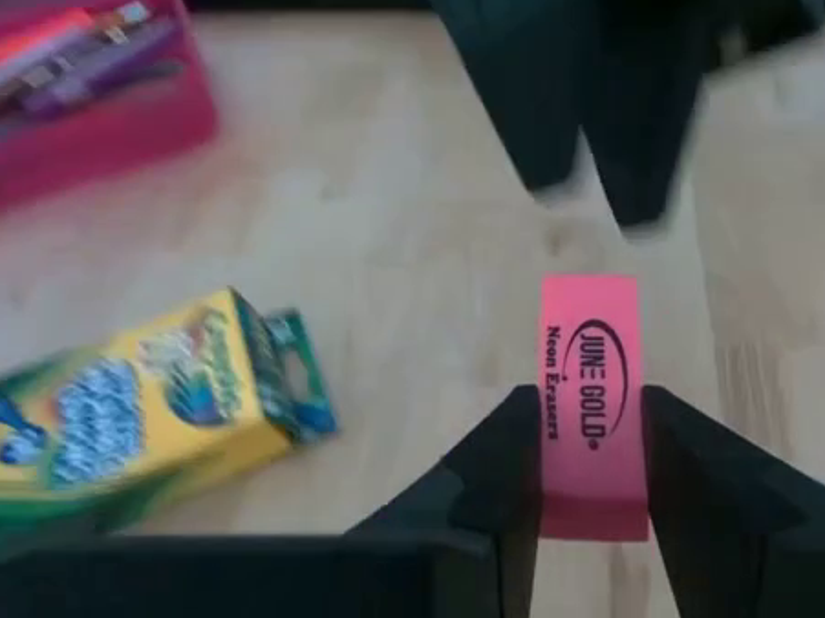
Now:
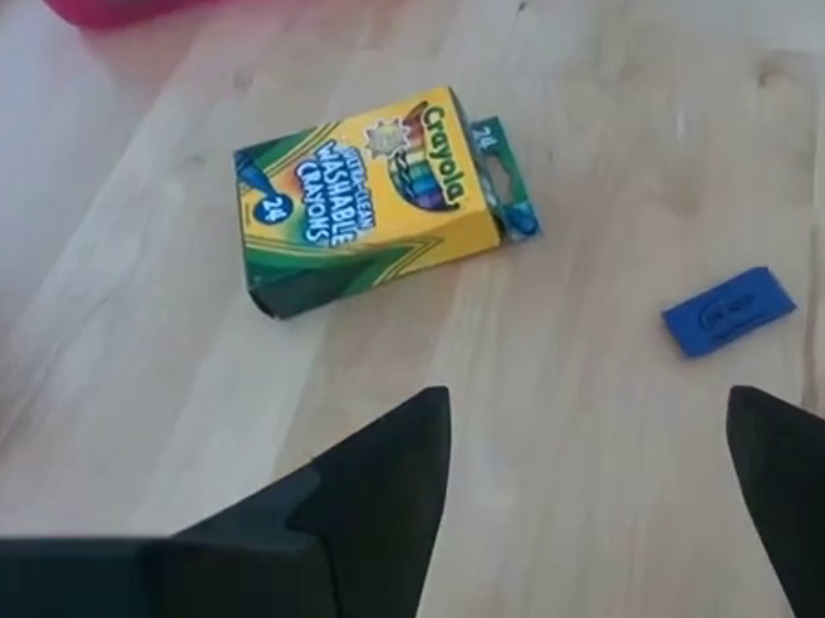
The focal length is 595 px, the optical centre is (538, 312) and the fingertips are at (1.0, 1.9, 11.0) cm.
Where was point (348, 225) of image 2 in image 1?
[113, 455]
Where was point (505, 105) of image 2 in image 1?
[306, 295]
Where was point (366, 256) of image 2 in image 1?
[131, 488]
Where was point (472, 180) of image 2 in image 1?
[249, 388]
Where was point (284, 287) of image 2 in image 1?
[29, 539]
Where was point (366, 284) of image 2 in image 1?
[134, 517]
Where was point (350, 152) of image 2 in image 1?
[122, 369]
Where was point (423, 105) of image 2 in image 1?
[205, 311]
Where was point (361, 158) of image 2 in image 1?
[135, 374]
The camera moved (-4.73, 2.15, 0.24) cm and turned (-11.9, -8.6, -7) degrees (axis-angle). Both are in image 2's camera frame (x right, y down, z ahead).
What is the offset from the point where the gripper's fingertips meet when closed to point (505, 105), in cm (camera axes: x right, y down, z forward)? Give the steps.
In image 1: (306, 295)
Lens distortion: small
With the camera's turn undone = (306, 295) rotated by (11.9, 8.6, 7) degrees = (410, 150)
Disparity in x = 410 - 505 = -95 px
Pixels from centre = 410 - 538 = -128 px
Depth = (focal length * move right - pixels from centre * move ahead) / disparity = (595 * (-4.73) - (-128) * 0.24) / (-95) = (-2814.35 - (-30.72)) / (-95) = -2783.63 / (-95) = 29.3 cm
Right of the camera = (x - centre x) * depth / focal length = (505 - 538) * 29.3 / 595 = -1.6 cm
Down from the camera = (y - centre y) * depth / focal length = (105 - 312) * 29.3 / 595 = -10.2 cm
Offset = (right, down, depth) - fingertips = (-1.6, -10.2, 29.3) - (1.0, 1.9, 11.0) = (-2.6, -12.1, 18.3) cm
Would closing now pinch that exact spot? no
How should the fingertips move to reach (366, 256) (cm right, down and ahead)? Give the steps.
In image 1: (131, 488)
Lens distortion: small
With the camera's turn undone = (131, 488) rotated by (11.9, 8.6, 7) degrees = (251, 311)
Disparity in x = 251 - 366 = -115 px
Pixels from centre = 251 - 538 = -287 px
Depth = (focal length * move right - pixels from centre * move ahead) / disparity = (595 * (-4.73) - (-287) * 0.24) / (-115) = (-2814.35 - (-68.88)) / (-115) = -2745.47 / (-115) = 23.9 cm
Right of the camera = (x - centre x) * depth / focal length = (366 - 538) * 23.9 / 595 = -6.9 cm
Down from the camera = (y - centre y) * depth / focal length = (256 - 312) * 23.9 / 595 = -2.2 cm
Offset = (right, down, depth) - fingertips = (-6.9, -2.2, 23.9) - (1.0, 1.9, 11.0) = (-7.9, -4.1, 12.9) cm
Would closing now pinch that exact spot? no
